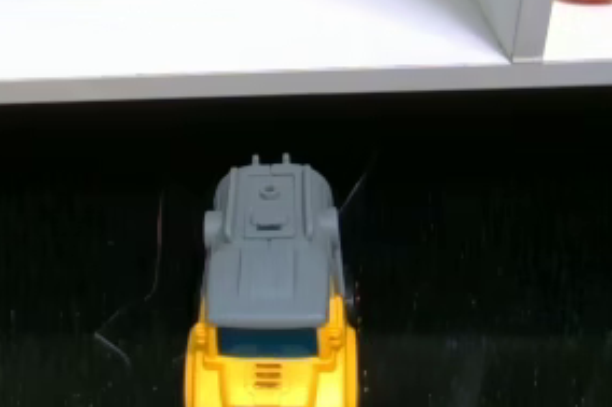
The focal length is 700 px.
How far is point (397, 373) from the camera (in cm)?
27.3
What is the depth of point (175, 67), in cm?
31.7
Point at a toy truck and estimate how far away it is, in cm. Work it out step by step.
Position in the image: (270, 384)
Edges: (199, 312), (349, 316)
Size in pixels = sqrt((349 - 199)**2 + (316 - 312)**2) = 150 px
Actual size ~ 4.9 cm
Depth = focal length * actual size / size in pixels = 700 * 4.9 / 150 = 22.9 cm
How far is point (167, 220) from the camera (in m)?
0.365
